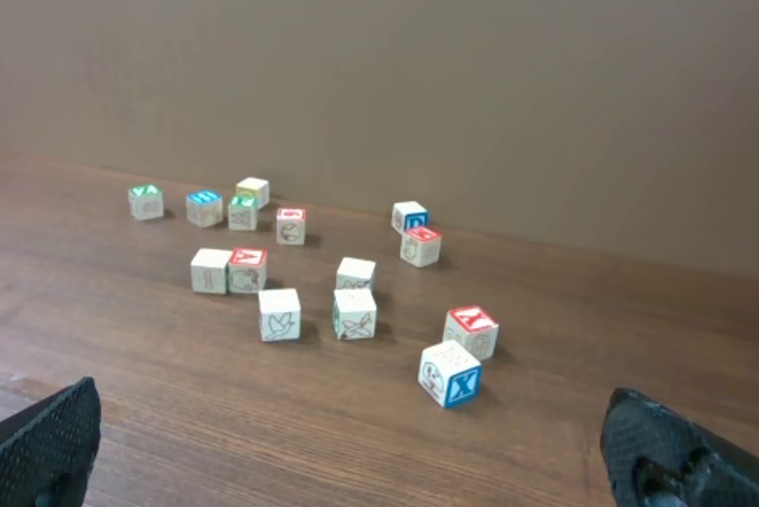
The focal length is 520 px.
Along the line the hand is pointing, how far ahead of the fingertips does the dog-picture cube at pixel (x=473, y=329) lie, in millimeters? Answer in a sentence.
Only counting the approach direction, the dog-picture cube at pixel (x=473, y=329) is forward of the fingertip plane by 252 mm.
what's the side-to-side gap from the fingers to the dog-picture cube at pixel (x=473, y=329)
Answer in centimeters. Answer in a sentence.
Relative to the jaws, the side-to-side position of the dog-picture cube at pixel (x=473, y=329) is 9.0 cm right.
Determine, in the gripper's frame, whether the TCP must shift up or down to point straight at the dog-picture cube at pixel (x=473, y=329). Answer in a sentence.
For pointing at the dog-picture cube at pixel (x=473, y=329), the required vertical shift in the gripper's own frame is down.
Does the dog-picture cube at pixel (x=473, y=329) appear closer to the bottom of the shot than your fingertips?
No.
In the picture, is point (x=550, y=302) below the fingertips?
No.
